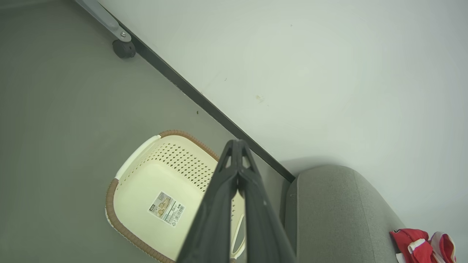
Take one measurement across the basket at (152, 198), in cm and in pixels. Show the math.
Actual span ≈ 23.5 cm
Opposite edges: (133, 243), (181, 131)
Apparent span = sqrt((181 - 133)^2 + (243 - 131)^2) = 122 px
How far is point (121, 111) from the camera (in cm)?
48.3
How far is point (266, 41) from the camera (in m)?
0.49
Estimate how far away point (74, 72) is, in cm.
43.4
